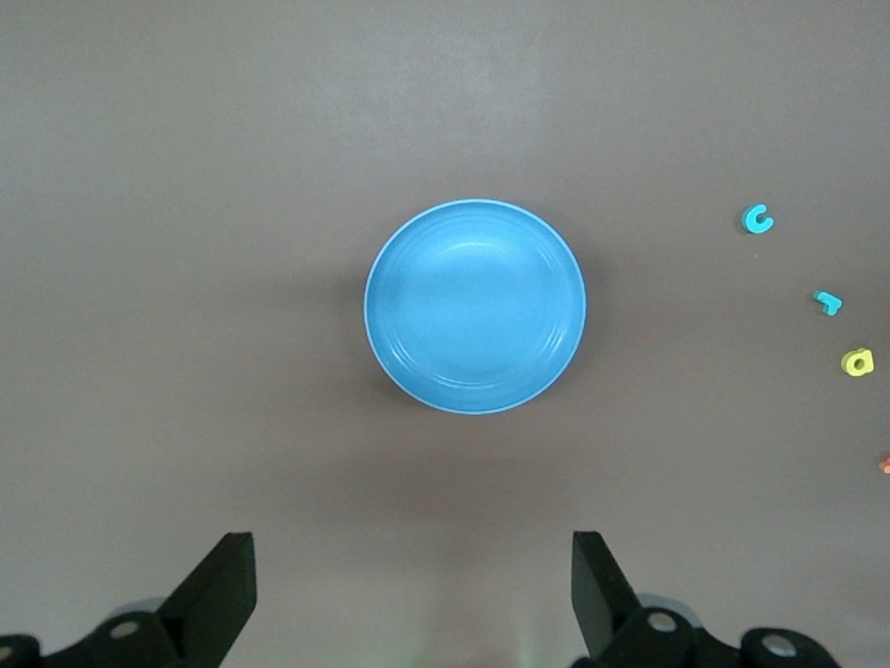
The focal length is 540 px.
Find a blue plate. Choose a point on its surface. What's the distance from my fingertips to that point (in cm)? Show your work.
Where the fingertips would meet: at (415, 543), depth ≈ 16.4 cm
Blue plate: at (476, 306), depth ≈ 49.9 cm
Ahead = object depth - fingertip depth = 49.9 - 16.4 = 33.5 cm
Right of the fingertips ≈ 3.5 cm
Down from the fingertips ≈ -9.3 cm
Distance = √(ahead² + right² + down²) = √(33.5² + 3.5² + (-9.3)²) = 34.9 cm
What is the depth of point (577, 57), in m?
0.44
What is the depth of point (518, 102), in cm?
45.2
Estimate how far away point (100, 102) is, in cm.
45.0
